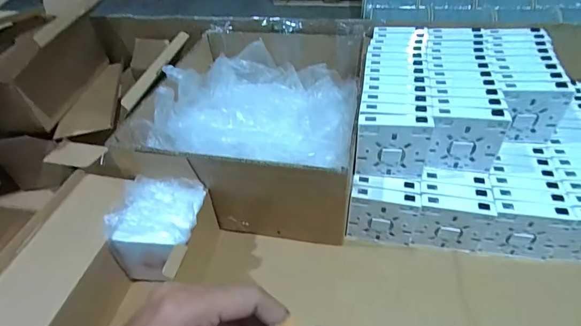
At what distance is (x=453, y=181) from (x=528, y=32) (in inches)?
11.23

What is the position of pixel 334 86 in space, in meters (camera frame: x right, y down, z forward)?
(0.077, -0.136, 0.631)

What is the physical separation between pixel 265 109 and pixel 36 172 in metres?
0.387

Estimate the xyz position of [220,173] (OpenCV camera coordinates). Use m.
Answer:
(-0.088, 0.013, 0.444)

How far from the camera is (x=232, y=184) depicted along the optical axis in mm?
455

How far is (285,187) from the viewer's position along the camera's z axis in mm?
445

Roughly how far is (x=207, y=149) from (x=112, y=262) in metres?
0.169

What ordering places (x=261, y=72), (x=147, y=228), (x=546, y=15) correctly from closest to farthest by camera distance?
(x=147, y=228) < (x=261, y=72) < (x=546, y=15)

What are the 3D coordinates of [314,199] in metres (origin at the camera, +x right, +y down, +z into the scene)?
(0.030, 0.046, 0.446)

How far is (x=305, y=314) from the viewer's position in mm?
427

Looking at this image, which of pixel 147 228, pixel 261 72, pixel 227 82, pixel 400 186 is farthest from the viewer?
pixel 261 72

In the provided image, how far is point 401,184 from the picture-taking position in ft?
1.516

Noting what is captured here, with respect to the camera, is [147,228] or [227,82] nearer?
[147,228]

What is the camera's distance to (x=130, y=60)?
2.319 feet

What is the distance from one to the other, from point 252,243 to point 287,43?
0.359 meters

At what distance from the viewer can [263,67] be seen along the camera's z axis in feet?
2.178

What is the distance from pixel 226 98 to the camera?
1.876 ft

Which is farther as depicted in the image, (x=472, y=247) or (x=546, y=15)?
(x=546, y=15)

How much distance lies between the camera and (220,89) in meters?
0.571

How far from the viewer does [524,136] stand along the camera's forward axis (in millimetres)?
497

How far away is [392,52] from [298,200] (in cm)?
26.6

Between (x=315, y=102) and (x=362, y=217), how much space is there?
0.237 metres

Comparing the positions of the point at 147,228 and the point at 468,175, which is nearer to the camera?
the point at 147,228
